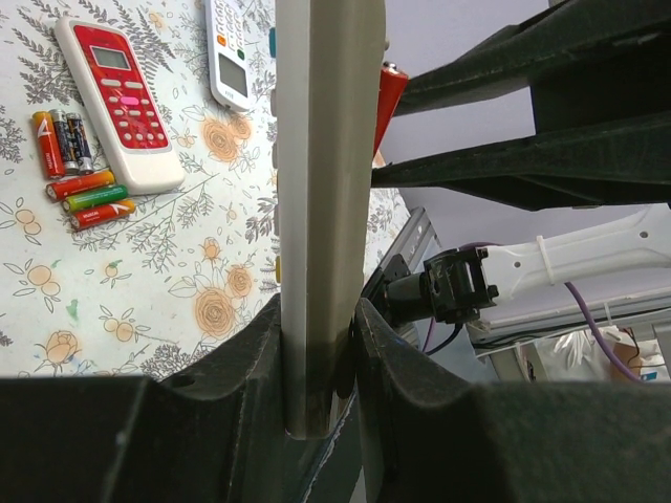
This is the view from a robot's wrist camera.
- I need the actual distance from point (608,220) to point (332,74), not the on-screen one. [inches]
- approximately 30.7 in
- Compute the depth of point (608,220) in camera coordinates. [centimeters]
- approximately 68.9 cm
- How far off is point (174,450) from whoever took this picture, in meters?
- approximately 0.044 m
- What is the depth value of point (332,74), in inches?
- approximately 2.9 in
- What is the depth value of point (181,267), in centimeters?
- approximately 32.2 cm
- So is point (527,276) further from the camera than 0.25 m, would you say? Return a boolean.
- true
